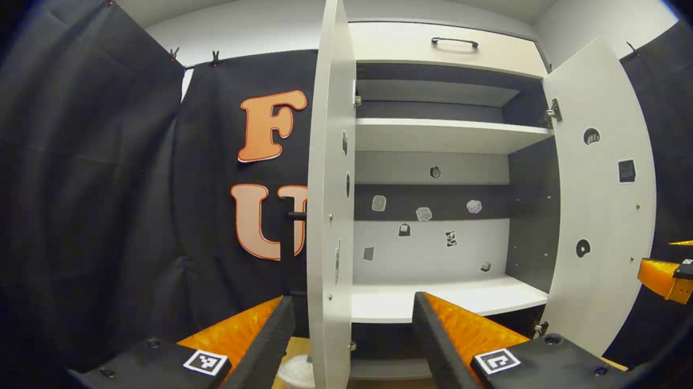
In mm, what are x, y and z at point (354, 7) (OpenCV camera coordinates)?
(52, -1626, 1459)

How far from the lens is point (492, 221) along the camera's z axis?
29.04 inches

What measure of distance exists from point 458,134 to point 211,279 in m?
1.107

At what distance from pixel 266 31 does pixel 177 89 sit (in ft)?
2.292

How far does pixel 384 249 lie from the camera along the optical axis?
76.6 cm

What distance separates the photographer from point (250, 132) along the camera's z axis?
3.193 feet

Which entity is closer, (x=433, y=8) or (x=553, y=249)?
(x=553, y=249)

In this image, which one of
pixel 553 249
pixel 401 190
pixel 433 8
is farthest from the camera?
pixel 433 8

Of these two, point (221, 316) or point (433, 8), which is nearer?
point (221, 316)

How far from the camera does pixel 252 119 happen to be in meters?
0.982

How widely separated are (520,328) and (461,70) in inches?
32.53

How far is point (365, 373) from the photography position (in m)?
0.462

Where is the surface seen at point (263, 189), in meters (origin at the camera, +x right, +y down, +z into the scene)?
(-0.315, -0.020, 0.937)

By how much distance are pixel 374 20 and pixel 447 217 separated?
0.705 metres

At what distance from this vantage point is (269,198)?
36.81 inches

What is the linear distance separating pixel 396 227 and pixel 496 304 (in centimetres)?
39.8

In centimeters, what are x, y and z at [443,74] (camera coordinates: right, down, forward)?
(25.3, -35.4, 56.3)

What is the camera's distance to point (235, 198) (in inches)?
37.13

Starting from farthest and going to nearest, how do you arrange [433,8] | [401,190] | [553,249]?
[433,8] → [401,190] → [553,249]

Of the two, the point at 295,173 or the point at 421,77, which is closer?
the point at 421,77

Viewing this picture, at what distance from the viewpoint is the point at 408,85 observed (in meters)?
0.654

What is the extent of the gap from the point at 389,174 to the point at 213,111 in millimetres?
850

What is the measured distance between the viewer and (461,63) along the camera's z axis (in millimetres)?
507
